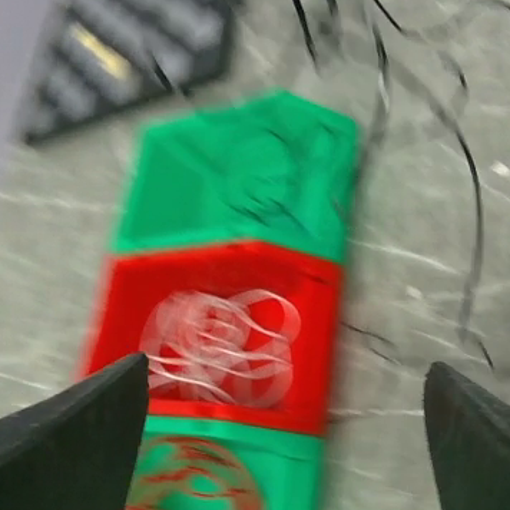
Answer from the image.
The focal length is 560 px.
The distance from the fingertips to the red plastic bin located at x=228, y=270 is 10.7 inches.
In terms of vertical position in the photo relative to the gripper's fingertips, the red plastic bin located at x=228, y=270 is further up.
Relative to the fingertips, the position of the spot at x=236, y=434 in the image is lower.
